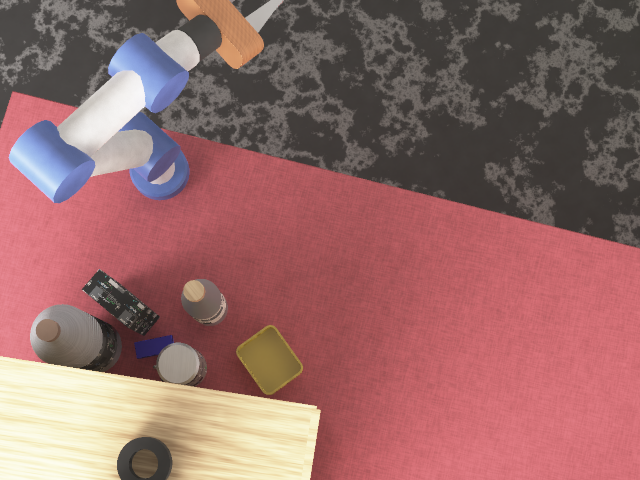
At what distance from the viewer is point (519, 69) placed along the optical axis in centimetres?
260.1

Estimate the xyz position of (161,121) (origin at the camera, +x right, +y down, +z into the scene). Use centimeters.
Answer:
(-39.4, -29.4, 257.4)

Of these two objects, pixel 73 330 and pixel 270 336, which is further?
pixel 270 336

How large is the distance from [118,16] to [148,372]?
123.0 centimetres

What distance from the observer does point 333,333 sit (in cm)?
171.3

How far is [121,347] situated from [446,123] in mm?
1178

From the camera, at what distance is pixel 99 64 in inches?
102.34

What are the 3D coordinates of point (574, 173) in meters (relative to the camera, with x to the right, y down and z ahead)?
(0.627, -0.164, 2.555)

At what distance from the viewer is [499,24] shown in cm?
262.2

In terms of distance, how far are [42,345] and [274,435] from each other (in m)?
0.445

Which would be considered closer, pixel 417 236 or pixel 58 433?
pixel 58 433

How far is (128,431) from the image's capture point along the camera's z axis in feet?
3.782

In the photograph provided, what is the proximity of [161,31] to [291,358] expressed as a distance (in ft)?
3.989

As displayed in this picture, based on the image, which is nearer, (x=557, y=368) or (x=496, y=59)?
(x=557, y=368)

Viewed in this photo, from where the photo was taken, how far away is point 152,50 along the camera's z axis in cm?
138.1

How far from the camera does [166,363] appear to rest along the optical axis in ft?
5.190

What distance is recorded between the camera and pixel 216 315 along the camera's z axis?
63.85 inches
